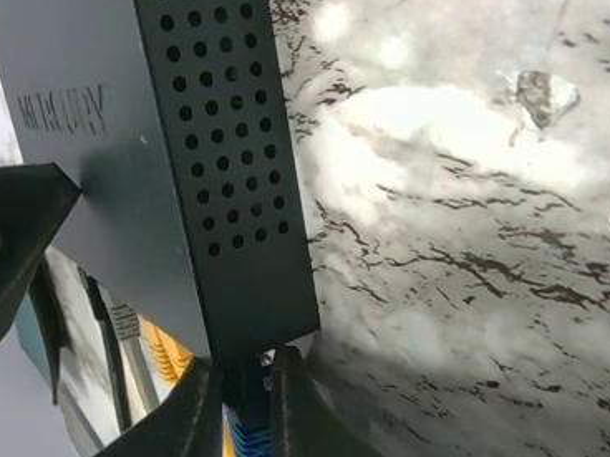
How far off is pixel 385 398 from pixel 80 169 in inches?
3.87

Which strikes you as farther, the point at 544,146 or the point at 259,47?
the point at 259,47

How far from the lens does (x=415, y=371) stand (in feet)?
0.365

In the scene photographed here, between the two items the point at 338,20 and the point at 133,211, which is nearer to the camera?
the point at 338,20

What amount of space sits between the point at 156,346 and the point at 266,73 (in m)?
0.100

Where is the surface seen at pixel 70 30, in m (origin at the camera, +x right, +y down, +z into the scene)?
(-0.049, -0.042, 0.138)

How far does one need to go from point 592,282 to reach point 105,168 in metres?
0.108

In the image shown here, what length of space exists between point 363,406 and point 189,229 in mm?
50

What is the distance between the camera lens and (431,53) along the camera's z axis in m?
0.089

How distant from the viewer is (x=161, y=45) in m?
0.108

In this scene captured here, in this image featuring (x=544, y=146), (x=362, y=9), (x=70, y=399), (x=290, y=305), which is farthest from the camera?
(x=70, y=399)

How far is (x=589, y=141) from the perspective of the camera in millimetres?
72

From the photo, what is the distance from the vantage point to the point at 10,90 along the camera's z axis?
215 millimetres

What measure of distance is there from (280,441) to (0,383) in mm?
672

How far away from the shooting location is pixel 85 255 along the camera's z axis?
0.191 meters

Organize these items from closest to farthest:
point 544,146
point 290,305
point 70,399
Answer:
point 544,146 → point 290,305 → point 70,399

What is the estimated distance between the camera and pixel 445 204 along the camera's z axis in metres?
0.094

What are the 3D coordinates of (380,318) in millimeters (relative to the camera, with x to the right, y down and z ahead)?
(13, 16, 116)

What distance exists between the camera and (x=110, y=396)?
400mm

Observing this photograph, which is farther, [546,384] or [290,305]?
[290,305]

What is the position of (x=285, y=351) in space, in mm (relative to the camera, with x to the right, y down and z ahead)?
(-4, 26, 137)

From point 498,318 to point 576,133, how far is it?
29mm

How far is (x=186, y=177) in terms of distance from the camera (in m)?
0.114
